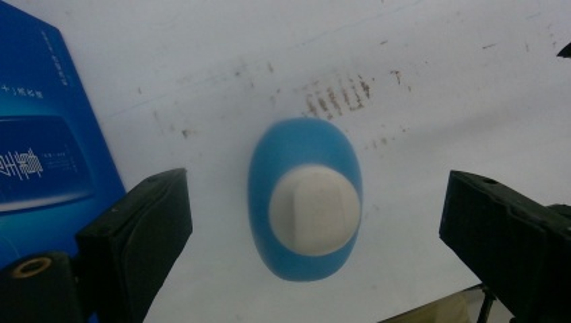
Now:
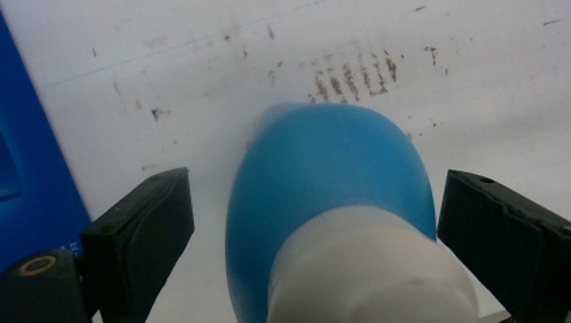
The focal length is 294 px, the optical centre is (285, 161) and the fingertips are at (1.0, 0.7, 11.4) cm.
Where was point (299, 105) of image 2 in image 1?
[289, 120]
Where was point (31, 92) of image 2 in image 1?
[94, 122]
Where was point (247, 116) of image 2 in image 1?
[255, 132]
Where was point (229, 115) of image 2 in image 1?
[241, 131]
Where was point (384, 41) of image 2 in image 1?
[358, 68]
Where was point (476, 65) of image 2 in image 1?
[432, 82]
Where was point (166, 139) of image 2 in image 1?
[193, 152]
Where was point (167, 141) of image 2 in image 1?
[194, 154]
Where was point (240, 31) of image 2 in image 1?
[247, 68]
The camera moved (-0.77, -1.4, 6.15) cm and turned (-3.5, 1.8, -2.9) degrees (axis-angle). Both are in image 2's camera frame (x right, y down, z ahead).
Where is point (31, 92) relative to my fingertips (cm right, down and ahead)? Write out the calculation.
Match in image 1: (94, 122)
Lens distortion: small
Corrected for the turn = (94, 122) rotated by (3.5, -1.8, 2.9) degrees = (81, 92)
Parallax in x = 81 − 31 = 50 px
Pixels from centre = 81 − 285 = -204 px
Depth = (focal length × move right − pixels from centre × move ahead) ÷ parallax = (294 × (-0.77) − (-204) × 6.15) ÷ 50 = (-226.38 − (-1254.6)) ÷ 50 = 1028.22 ÷ 50 = 20.6 cm
Right of the camera ≈ -18.1 cm
Down from the camera ≈ -4.9 cm
From the fingertips = (right, down, depth) − fingertips = (-18.1, -4.9, 20.6) − (1.0, 0.7, 11.4) = (-19.1, -5.6, 9.2) cm
Would closing now pinch that exact spot? no
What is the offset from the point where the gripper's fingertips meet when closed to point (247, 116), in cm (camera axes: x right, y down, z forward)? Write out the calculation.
Match in image 1: (255, 132)
Lens distortion: small
Corrected for the turn = (255, 132) rotated by (3.5, -1.8, 2.9) degrees = (247, 112)
Parallax in y = 112 − 116 = -4 px, too small to triangulate
Depth by eye ≈ 22.2 cm
Right of the camera = (x − centre x) × depth ÷ focal length = (247 − 285) × 22.2 ÷ 294 = -2.9 cm
Down from the camera = (y − centre y) × depth ÷ focal length = (116 − 161) × 22.2 ÷ 294 = -3.4 cm
From the fingertips = (right, down, depth) − fingertips = (-2.9, -3.4, 22.2) − (1.0, 0.7, 11.4) = (-3.9, -4.1, 10.8) cm
Would closing now pinch that exact spot? no
